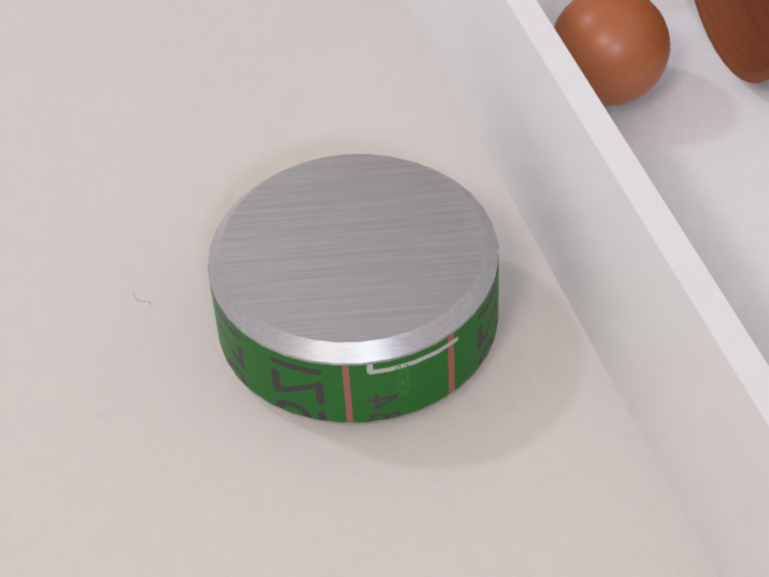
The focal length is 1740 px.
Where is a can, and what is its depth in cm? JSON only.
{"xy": [355, 288], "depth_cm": 49.3}
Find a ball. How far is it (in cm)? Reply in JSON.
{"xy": [616, 46], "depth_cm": 56.1}
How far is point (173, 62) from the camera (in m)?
0.620
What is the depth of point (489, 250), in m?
0.503
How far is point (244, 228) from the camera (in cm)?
51.1
